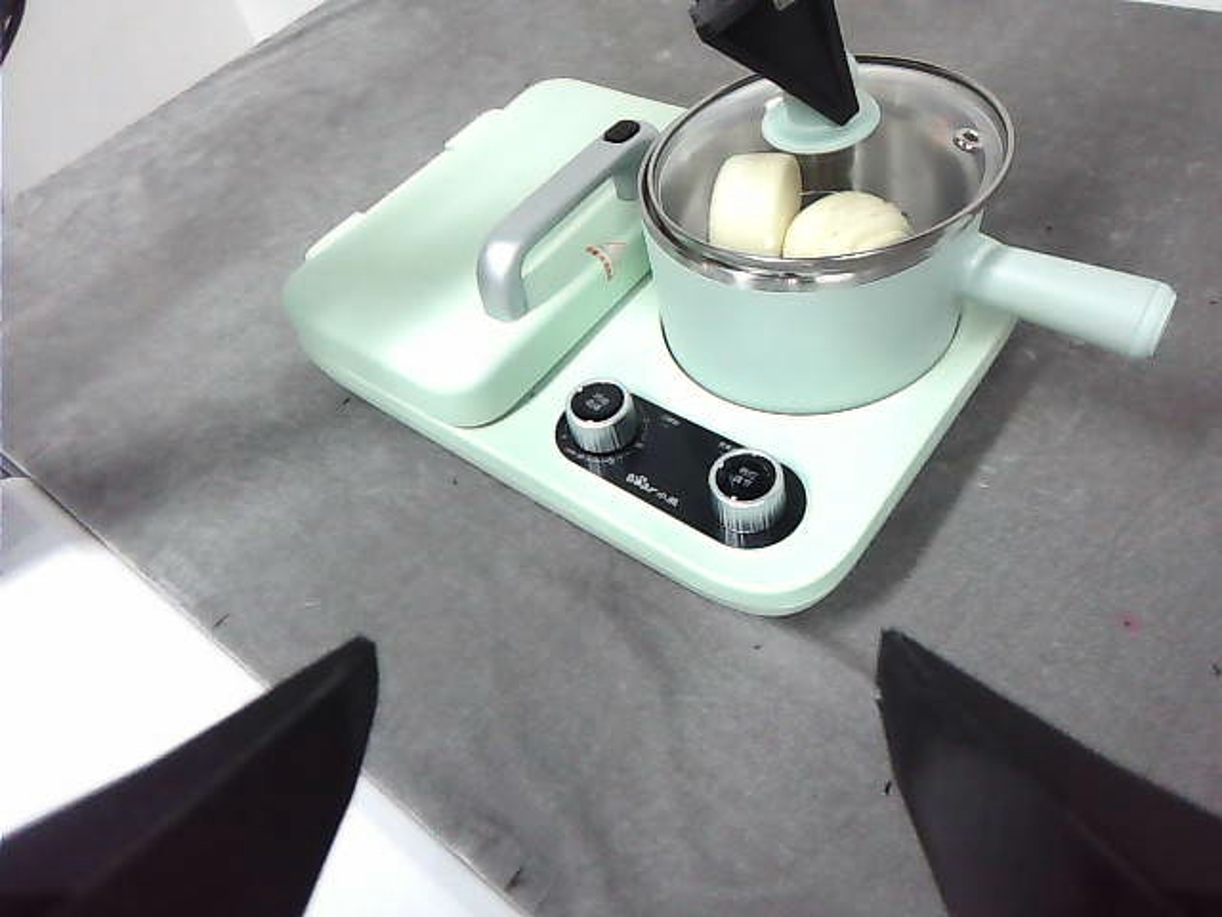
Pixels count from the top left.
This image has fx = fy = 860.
[request] For the straight side handle, is its width over 60 mm? Reply YES or NO.
[reply] NO.
[request] Identify the one closer to the camera: the straight side handle or the smooth bun at (755,201).
[reply] The straight side handle.
[request] Give the 3D distance separating the ribbed bun at (850,224) and the straight side handle at (1070,295).
[reply] 96 mm.
[request] How far is the ribbed bun at (850,224) from where the picture was taken?
[reply] 390 mm.
